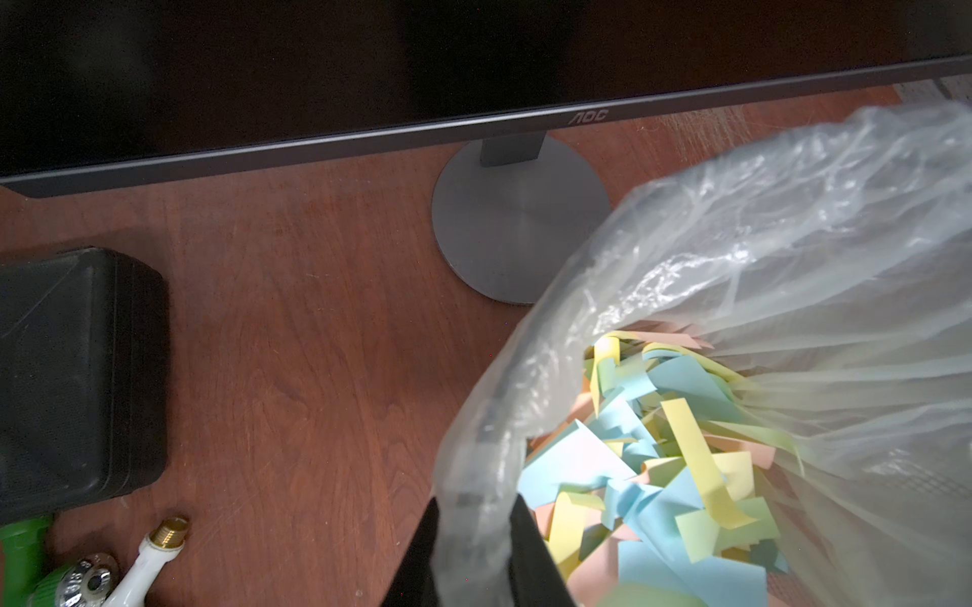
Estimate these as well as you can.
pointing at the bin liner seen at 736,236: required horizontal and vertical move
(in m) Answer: Jog 0.079 metres to the right and 0.059 metres up.
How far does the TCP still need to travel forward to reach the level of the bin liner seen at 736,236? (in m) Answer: 0.041 metres in the pointing direction.
